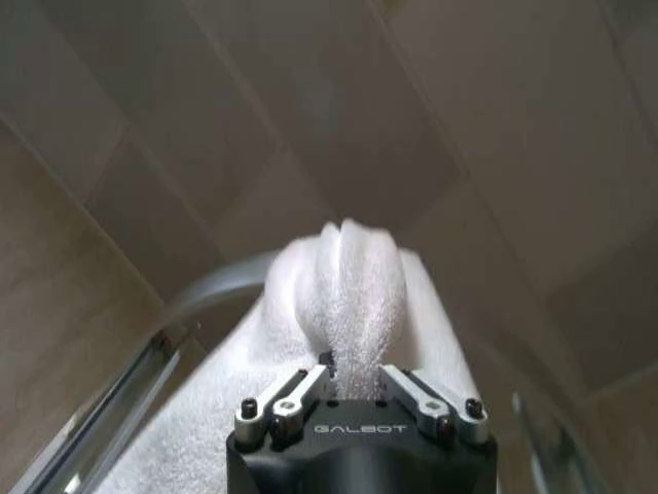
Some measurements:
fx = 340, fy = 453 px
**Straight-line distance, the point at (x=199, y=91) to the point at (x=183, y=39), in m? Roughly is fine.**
0.09

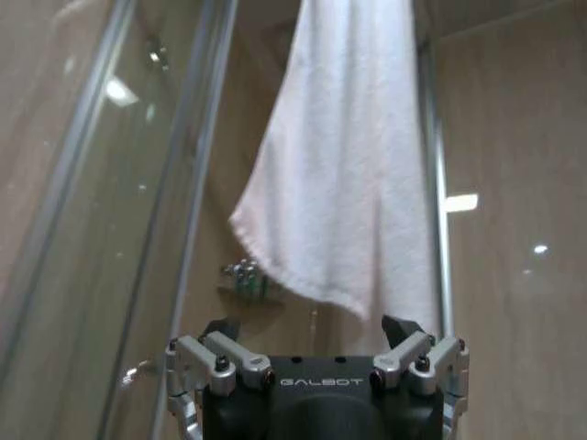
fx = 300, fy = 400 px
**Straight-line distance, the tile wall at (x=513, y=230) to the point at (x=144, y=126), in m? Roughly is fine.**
1.28

